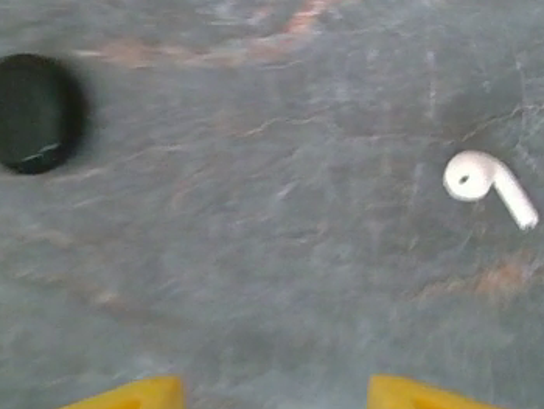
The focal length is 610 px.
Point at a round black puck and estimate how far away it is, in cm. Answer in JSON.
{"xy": [30, 112], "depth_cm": 23.8}
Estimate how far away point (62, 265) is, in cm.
26.3
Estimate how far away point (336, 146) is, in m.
0.219
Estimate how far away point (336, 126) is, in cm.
21.8
